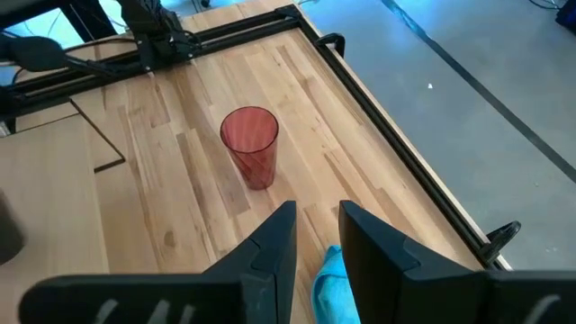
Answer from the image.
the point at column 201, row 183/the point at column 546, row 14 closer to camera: The point at column 201, row 183.
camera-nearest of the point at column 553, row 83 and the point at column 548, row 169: The point at column 548, row 169.
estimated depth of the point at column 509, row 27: 2.25 metres.
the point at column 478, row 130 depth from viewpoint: 1.74 metres.
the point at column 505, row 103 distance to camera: 1.86 metres.
